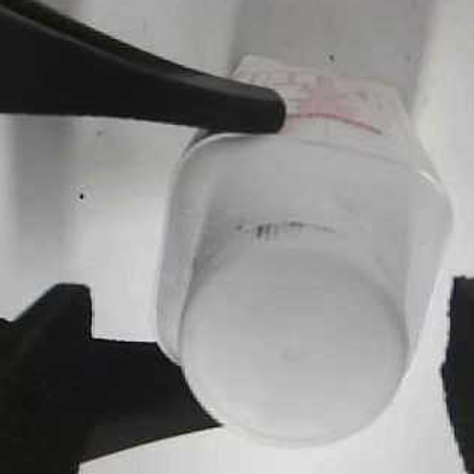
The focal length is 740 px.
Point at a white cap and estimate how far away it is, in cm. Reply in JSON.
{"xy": [294, 336], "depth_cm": 12.2}
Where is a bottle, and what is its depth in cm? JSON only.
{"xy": [307, 232], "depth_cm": 12.5}
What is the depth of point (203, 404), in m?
0.128
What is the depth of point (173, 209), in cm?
14.9
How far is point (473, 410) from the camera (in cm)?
10.8
